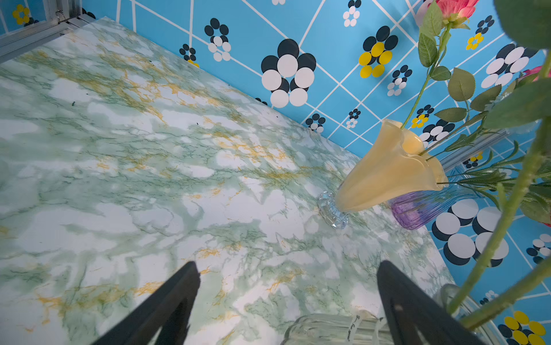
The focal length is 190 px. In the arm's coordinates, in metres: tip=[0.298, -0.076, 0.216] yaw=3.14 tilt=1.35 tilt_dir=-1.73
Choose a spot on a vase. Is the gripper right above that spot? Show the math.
Vase: at (391, 173)
Going straight down, the gripper lands at: (180, 334)
Offset right in the picture ≈ 0.224 m
Offset up in the picture ≈ 0.191 m
Picture right, in the arm's axes = (cos(yaw), sin(yaw)) = (cos(3.14), sin(3.14)) = (-1.000, 0.002)
Picture up, in the arm's axes = (-sin(yaw), cos(yaw)) = (-0.002, -1.000)
Move = offset right · picture right + offset up · picture up = 0.224 · (-1.000, 0.002) + 0.191 · (-0.002, -1.000) = (-0.224, -0.191) m
New position = tip + move = (0.298, -0.076) + (-0.224, -0.191) = (0.074, -0.267) m
Length of the move = √((-0.224)² + (-0.191)²) = 0.294 m
Lined up (within 0.02 m)? 0.294 ≥ 0.02, so no
